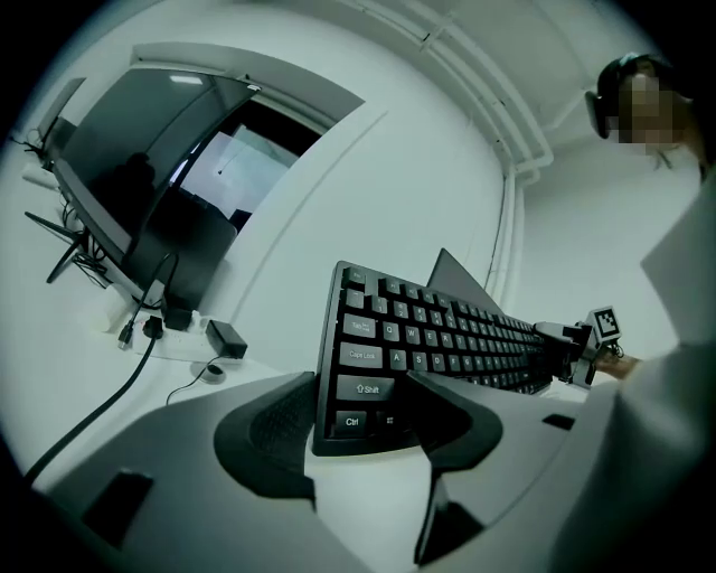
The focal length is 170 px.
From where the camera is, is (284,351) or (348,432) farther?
(284,351)

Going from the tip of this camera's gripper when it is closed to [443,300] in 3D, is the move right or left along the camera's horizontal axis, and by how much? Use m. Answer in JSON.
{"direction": "right", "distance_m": 0.063}

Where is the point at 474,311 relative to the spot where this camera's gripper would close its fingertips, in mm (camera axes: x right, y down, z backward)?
(101, -31, -31)

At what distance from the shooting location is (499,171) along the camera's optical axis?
1045mm

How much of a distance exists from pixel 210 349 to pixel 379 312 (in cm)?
32.4

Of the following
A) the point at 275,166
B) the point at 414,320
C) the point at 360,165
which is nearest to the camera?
the point at 414,320

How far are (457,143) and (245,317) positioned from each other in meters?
1.437

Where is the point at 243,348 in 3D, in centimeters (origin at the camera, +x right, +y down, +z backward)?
(-21.3, 11.2, -26.4)

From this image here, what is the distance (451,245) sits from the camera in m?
0.743

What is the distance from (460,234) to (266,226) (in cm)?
85.7

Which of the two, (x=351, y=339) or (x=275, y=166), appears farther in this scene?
(x=275, y=166)

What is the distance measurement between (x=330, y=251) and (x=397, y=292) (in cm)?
42.2

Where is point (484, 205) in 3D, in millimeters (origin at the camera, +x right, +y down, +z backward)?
(818, -538, -897)

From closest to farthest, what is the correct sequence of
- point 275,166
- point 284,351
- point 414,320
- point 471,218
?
point 414,320 < point 284,351 < point 471,218 < point 275,166

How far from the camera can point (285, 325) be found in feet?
1.516

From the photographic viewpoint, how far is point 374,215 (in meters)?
0.573

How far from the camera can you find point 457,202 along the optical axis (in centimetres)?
76.9

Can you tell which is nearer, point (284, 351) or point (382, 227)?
point (284, 351)

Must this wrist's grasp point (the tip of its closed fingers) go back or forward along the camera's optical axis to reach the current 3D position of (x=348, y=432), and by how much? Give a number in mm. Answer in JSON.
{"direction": "back", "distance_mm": 25}

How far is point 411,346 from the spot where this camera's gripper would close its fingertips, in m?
0.032

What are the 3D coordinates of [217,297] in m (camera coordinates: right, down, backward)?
(-0.380, 0.026, -0.375)

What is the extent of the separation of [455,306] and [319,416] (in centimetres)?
13.7

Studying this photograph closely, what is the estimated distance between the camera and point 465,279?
433mm

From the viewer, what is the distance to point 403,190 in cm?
62.5

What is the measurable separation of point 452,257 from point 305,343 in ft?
1.571

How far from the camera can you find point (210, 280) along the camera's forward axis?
0.303m

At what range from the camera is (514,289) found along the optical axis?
2.856 ft
